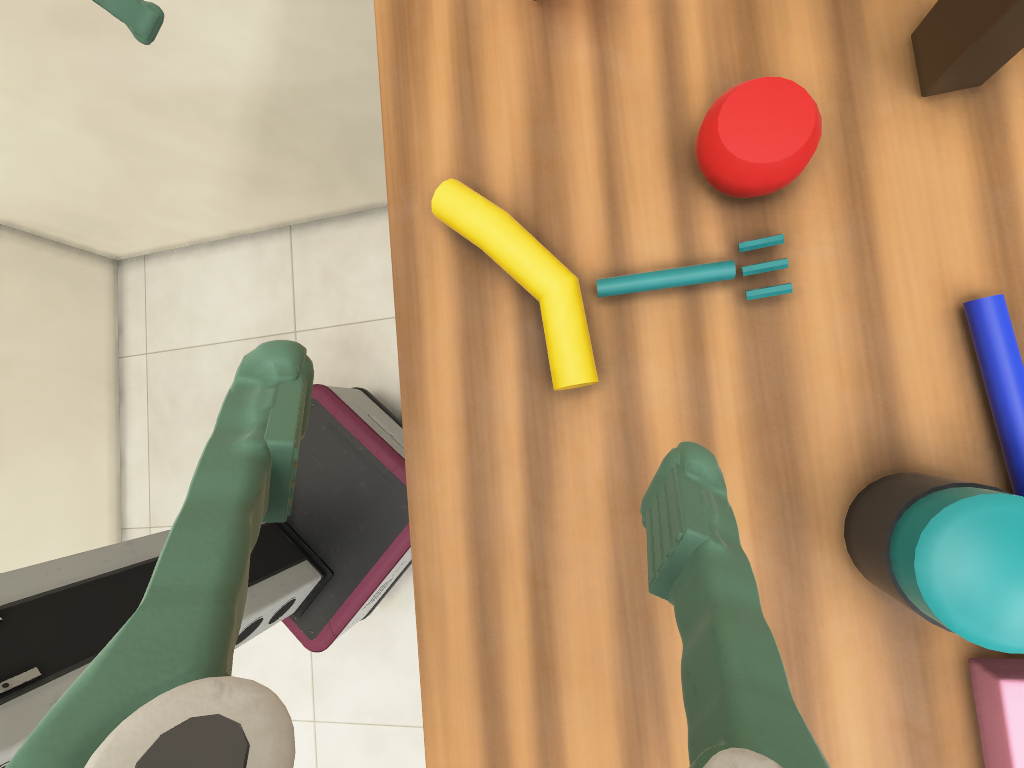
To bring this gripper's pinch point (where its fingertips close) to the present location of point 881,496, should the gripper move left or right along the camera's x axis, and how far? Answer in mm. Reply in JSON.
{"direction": "right", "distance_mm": 198}

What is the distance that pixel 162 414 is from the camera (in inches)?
51.94

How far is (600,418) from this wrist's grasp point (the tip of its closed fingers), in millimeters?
168

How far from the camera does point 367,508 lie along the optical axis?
2.961 feet

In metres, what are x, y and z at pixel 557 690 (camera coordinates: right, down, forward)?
(0.028, 0.191, 0.285)

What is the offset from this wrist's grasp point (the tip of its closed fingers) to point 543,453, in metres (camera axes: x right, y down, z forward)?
(0.026, 0.030, 0.162)

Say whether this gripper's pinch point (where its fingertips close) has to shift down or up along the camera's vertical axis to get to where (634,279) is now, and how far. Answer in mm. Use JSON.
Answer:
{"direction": "up", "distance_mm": 79}

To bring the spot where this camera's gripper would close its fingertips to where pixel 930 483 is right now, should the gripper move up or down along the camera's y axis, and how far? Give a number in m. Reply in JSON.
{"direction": "down", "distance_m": 0.033}

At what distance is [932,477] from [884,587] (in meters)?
0.06

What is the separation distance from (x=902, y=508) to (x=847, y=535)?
0.142 ft

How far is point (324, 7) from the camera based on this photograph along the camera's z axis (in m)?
0.64

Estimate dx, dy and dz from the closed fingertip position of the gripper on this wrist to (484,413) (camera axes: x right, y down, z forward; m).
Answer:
(-0.013, 0.005, 0.172)

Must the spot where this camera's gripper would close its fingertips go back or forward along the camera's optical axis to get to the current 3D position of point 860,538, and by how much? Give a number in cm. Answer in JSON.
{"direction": "forward", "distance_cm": 10.6}

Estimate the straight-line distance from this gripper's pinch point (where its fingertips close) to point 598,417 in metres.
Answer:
0.17

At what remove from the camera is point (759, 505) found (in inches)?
10.54

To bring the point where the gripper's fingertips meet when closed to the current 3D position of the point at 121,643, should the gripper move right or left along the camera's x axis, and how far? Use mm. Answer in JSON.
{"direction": "left", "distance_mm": 39}

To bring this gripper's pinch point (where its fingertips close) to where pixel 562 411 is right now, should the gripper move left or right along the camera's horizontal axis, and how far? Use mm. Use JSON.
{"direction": "right", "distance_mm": 39}

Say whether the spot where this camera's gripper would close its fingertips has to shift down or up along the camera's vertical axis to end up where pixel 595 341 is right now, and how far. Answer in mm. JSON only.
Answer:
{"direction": "up", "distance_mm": 42}

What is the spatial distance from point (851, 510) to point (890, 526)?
37 millimetres

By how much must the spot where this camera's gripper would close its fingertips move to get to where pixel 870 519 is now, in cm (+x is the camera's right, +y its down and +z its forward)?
(19.0, 5.5, 10.1)
